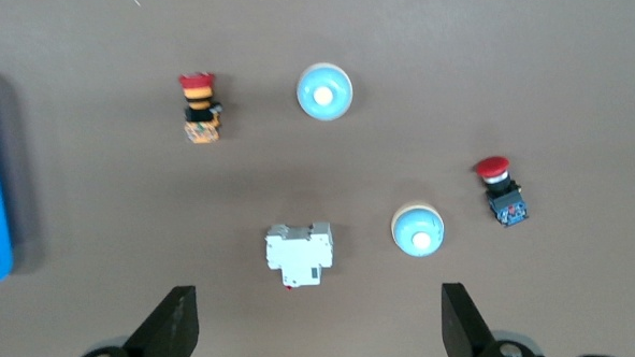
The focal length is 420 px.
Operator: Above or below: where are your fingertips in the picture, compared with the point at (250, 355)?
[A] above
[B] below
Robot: A
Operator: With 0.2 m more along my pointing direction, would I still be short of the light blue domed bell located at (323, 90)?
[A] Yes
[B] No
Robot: A
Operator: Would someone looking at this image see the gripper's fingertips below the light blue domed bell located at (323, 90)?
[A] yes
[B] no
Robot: A
